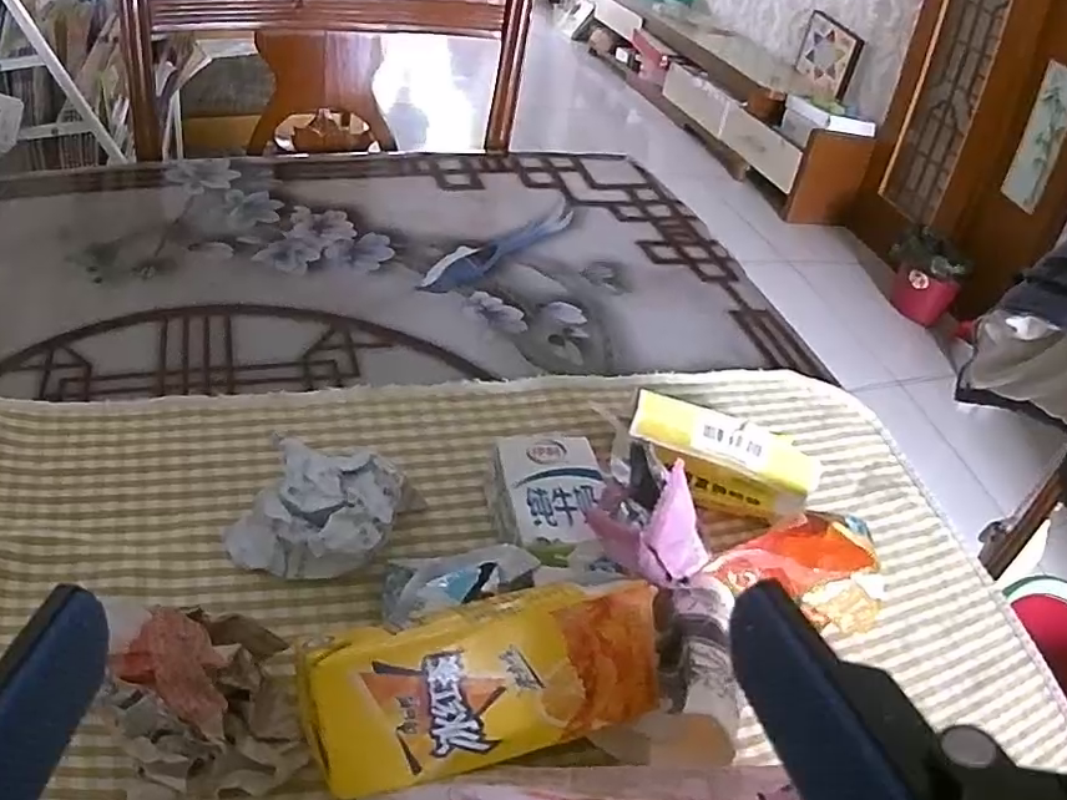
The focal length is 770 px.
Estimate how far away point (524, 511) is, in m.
0.349
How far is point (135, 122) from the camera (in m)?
0.677
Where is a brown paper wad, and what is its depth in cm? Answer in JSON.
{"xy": [203, 700], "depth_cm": 25.2}
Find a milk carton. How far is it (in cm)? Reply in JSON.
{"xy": [546, 501], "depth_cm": 35.5}
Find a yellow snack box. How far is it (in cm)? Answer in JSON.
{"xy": [478, 694], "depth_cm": 25.3}
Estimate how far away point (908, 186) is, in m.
2.229
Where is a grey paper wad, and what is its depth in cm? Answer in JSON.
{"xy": [322, 507], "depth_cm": 33.2}
